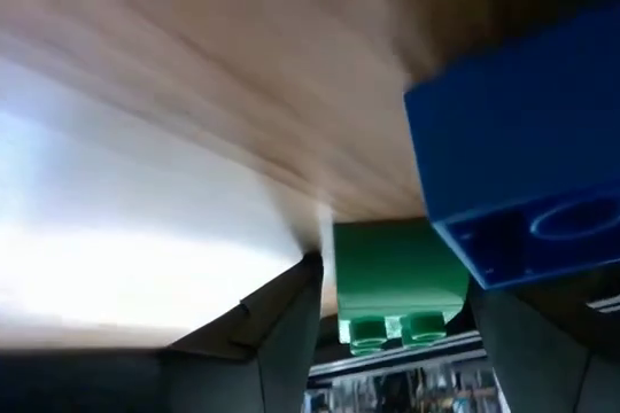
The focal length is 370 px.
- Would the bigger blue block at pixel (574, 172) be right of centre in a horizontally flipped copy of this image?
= no
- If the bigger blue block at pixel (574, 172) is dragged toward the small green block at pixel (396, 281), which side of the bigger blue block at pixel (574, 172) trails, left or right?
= right
